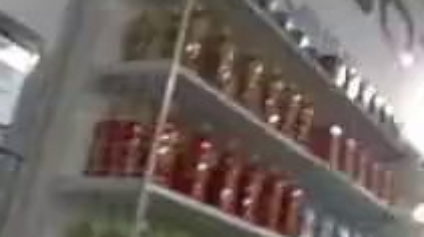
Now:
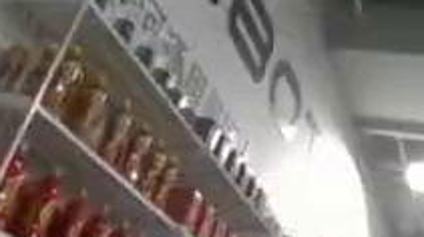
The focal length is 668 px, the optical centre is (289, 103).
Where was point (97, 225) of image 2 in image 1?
[249, 174]
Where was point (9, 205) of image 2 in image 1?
[170, 166]
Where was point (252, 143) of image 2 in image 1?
[372, 74]
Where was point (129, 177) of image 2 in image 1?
[271, 123]
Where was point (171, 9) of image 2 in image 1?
out of view
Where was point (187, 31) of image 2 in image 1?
out of view
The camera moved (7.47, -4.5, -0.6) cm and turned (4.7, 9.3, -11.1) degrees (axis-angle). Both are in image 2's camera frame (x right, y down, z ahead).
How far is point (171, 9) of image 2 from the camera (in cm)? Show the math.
Same point in image 1: out of view, so can't triangulate
Depth ≈ 295.6 cm
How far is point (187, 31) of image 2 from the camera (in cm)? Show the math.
Same point in image 1: out of view, so can't triangulate
Depth ≈ 310.5 cm
